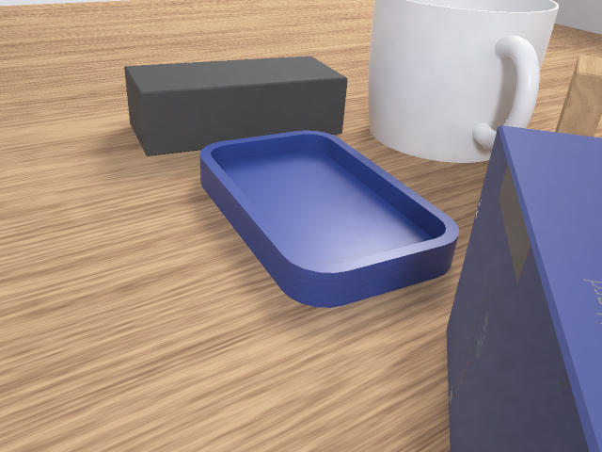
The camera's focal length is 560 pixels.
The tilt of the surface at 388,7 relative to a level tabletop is 90 degrees.
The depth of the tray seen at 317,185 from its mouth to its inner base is 1.0 centimeters.
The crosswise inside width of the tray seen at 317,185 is 6.6 centimeters.
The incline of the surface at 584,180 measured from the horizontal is 0 degrees.
